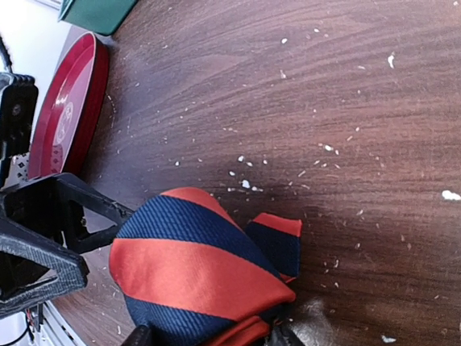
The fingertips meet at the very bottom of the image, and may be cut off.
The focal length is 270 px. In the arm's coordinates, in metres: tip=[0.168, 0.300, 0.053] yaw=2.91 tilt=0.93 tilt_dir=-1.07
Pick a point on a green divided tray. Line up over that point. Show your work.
Green divided tray: at (100, 16)
Spot straight below the gripper: (211, 338)
Gap right in the image ≈ -0.195 m
Gap up in the image ≈ 0.337 m
Image right, in the arm's axes = (cos(yaw), sin(yaw)) = (cos(2.91), sin(2.91)) = (-0.973, 0.230)
Image up, in the arm's axes = (-sin(yaw), cos(yaw)) = (-0.230, -0.973)
Move = gap right × image right + gap up × image up = -0.195 × (-0.973, 0.230) + 0.337 × (-0.230, -0.973) = (0.112, -0.373) m
Goal = tip + move = (0.168, 0.300) + (0.112, -0.373) = (0.280, -0.073) m
Length of the move = √(0.112² + (-0.373)²) = 0.389 m
Lined up before moving (within 0.02 m)? 0.389 ≥ 0.02, so no
